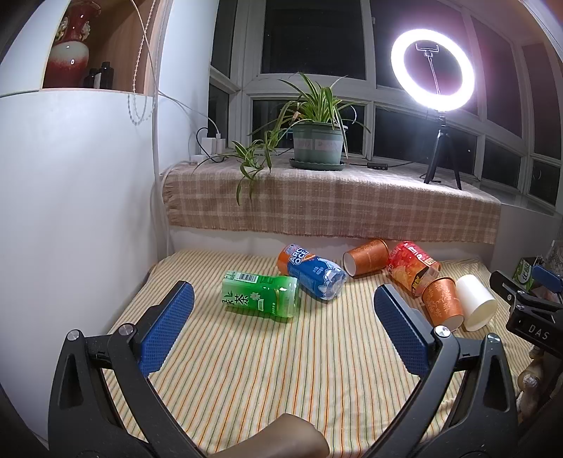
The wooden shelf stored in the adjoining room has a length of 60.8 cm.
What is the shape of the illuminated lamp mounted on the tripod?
A circular ring

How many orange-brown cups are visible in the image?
There are two orange-brown cups visible.

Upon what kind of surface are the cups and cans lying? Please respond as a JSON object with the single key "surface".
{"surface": "striped fabric"}

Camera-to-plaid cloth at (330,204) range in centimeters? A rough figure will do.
45 centimeters.

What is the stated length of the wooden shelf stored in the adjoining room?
60.8 cm

